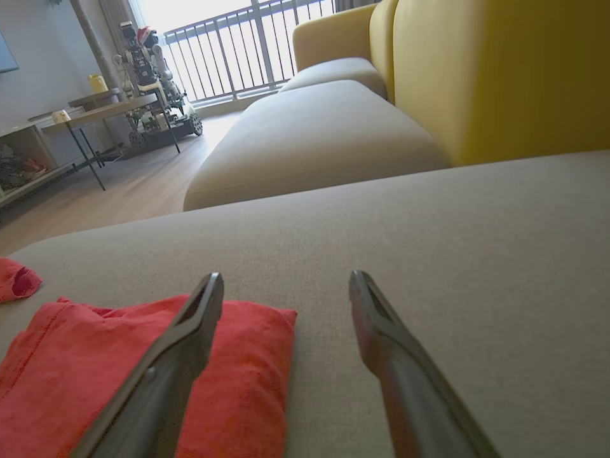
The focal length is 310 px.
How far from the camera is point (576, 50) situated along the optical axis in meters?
0.456

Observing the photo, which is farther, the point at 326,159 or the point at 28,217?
the point at 28,217

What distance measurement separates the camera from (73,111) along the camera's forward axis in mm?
2233

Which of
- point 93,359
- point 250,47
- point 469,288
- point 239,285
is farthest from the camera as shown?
point 250,47

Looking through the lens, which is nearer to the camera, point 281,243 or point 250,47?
point 281,243

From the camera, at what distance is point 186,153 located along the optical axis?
2286mm

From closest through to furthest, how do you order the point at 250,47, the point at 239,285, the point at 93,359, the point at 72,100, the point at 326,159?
the point at 93,359
the point at 239,285
the point at 326,159
the point at 72,100
the point at 250,47

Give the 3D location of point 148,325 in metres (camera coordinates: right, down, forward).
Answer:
(-0.097, 0.060, 0.191)

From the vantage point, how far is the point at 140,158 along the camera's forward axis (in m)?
2.437

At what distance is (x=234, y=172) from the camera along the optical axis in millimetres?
661

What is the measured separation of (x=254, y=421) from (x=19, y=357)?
177mm

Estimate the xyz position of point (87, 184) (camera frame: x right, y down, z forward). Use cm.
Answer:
(-153.2, -31.2, 211.8)

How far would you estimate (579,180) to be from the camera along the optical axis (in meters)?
0.326

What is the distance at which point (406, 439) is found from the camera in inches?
2.51

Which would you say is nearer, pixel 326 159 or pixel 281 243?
pixel 281 243

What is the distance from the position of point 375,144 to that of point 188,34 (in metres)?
3.494

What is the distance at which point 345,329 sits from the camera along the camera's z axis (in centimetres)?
21.2

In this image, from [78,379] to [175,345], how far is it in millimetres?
146

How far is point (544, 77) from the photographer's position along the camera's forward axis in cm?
48.3

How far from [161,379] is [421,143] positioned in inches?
25.87

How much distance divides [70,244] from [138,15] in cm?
351.2

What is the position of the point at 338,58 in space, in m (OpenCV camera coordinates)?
(0.246, -1.238, 2.322)

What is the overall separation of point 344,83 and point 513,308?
1299 millimetres
